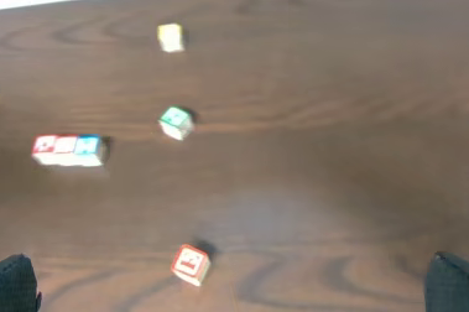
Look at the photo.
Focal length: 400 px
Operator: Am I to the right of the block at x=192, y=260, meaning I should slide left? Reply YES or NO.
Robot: YES
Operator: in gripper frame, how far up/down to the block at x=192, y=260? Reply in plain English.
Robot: The gripper's vertical error to the block at x=192, y=260, expressed in its own frame, is 23.3 centimetres down.
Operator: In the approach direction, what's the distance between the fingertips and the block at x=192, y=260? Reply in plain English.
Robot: The axial distance from the jaws to the block at x=192, y=260 is 27.0 centimetres.
